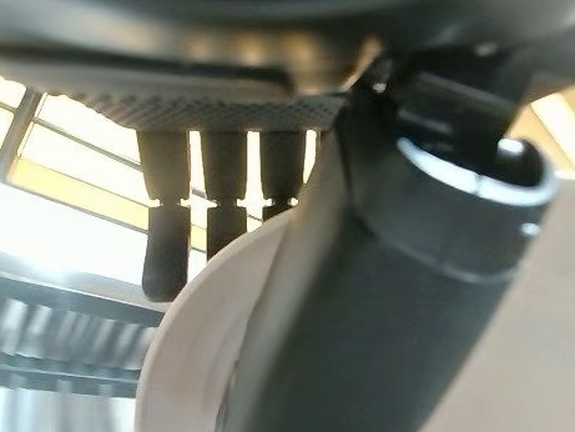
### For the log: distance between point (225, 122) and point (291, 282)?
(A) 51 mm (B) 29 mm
A

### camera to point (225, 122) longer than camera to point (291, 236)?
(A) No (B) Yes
B

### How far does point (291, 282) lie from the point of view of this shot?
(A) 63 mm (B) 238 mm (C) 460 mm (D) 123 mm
A

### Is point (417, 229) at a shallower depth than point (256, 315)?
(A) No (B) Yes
B

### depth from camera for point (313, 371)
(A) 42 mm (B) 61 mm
B

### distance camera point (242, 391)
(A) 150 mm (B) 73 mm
B

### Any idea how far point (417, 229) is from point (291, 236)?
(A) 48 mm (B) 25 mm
B

